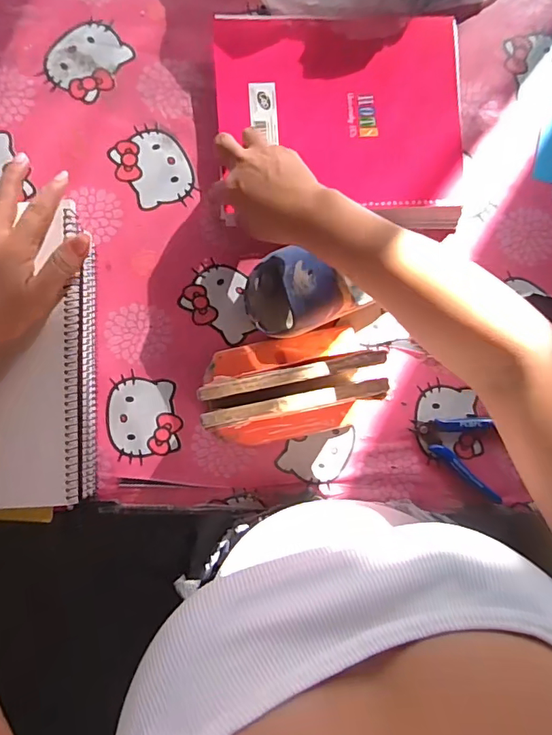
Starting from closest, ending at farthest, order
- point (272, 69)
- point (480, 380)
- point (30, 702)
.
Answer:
point (480, 380), point (30, 702), point (272, 69)

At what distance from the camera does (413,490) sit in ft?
1.644

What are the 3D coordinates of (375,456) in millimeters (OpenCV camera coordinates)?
(104, 94, 501)

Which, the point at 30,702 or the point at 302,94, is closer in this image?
the point at 30,702

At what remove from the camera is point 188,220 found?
0.500 m

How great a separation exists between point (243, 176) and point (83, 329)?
0.200 meters

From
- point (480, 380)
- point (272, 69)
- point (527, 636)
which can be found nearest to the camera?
point (527, 636)

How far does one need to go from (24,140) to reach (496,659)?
1.900 ft

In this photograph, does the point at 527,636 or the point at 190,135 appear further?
the point at 190,135

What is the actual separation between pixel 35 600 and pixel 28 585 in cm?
1.5

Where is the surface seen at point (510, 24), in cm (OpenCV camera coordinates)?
(26.3, -38.5, 53.7)

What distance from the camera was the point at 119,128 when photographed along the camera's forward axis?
0.498 meters

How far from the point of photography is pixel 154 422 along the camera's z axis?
19.19 inches

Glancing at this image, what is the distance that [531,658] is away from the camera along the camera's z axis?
0.204 meters

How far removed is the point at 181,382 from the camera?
0.492 metres

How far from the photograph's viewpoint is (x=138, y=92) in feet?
1.631

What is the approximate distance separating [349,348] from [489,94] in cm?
32.6

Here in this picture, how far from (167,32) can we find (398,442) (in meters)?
0.496

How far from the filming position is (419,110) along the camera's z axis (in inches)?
19.36

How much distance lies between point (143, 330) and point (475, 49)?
0.468 meters

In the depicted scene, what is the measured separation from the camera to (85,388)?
0.443m

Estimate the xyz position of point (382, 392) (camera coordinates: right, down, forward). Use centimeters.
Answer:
(8.9, 2.1, 39.8)
